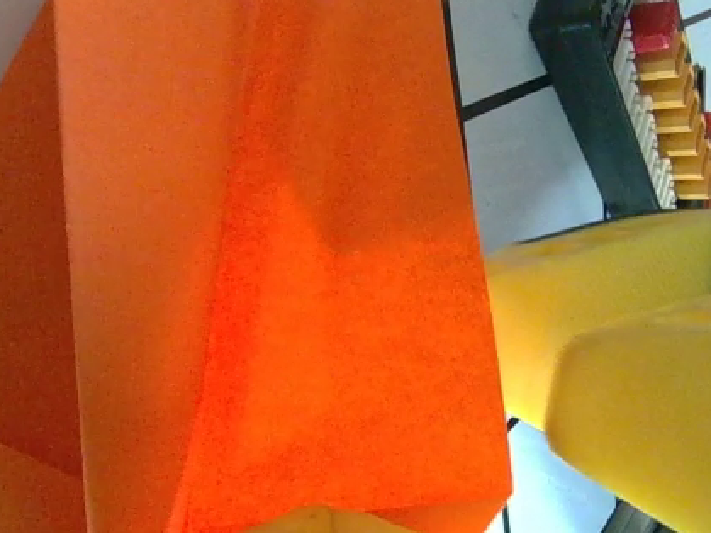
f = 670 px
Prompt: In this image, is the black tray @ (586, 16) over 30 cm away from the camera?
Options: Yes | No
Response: No

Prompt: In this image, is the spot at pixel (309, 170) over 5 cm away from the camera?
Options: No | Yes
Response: Yes

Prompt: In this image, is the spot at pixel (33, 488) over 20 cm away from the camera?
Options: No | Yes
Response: No

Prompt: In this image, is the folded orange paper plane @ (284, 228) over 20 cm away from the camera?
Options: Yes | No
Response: No

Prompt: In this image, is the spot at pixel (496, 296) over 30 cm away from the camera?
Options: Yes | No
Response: No

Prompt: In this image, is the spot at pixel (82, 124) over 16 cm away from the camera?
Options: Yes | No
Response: No

